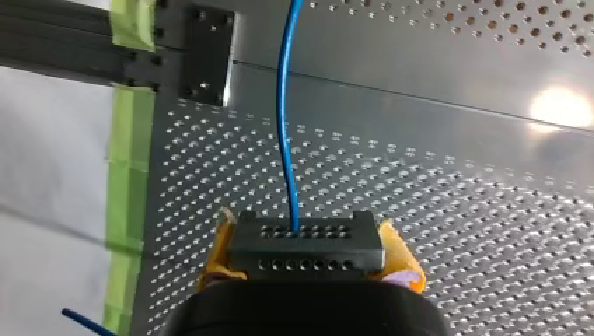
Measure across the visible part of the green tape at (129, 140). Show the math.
Actual span ≈ 5.0 cm
Edges: (107, 208), (145, 211)
Span in the image = √((145 − 107)² + (211 − 208)²) = 38 px
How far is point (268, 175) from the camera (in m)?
0.481
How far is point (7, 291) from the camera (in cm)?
61.8
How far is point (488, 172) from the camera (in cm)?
43.5
